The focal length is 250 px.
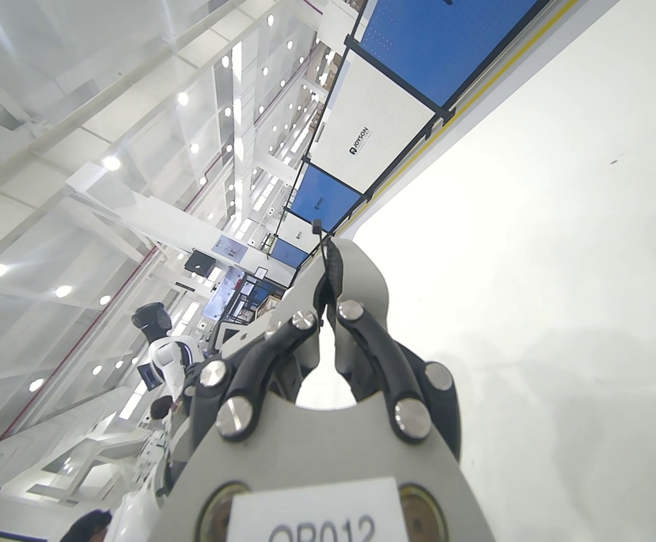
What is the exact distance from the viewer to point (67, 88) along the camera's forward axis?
394.9cm

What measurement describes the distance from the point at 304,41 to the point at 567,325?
30.146 ft

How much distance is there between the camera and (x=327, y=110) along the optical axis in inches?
94.19

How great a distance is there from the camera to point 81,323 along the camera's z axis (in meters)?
5.184

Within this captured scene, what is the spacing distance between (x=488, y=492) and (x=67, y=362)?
25.736 ft

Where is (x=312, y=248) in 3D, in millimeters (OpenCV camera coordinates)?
(-355, -226, 4902)

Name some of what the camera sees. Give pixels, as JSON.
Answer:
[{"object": "zip tie", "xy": [317, 224]}]

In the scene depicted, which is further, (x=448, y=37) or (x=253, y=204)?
(x=253, y=204)

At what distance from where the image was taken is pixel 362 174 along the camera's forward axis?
295.3 cm

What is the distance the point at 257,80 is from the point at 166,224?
4502mm

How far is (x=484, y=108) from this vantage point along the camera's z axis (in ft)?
5.167

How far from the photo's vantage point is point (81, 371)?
17.581 ft

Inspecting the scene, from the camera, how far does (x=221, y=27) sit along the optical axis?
16.802 ft

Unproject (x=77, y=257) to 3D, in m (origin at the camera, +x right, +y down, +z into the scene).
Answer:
(-5.128, -0.026, 4.590)

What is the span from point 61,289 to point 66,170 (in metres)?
2.319

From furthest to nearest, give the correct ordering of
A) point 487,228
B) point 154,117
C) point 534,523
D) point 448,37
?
1. point 154,117
2. point 448,37
3. point 487,228
4. point 534,523

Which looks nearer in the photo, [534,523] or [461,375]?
[534,523]

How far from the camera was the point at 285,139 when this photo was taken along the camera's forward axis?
6715mm
